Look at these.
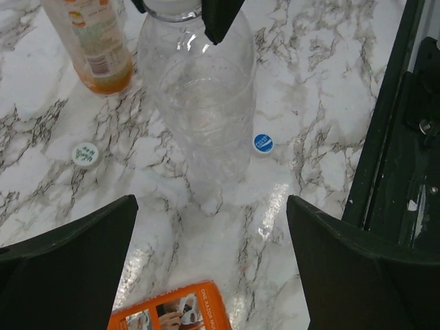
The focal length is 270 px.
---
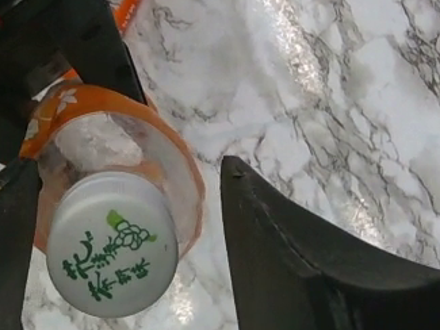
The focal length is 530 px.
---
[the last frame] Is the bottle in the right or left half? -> left
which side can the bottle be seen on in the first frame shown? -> left
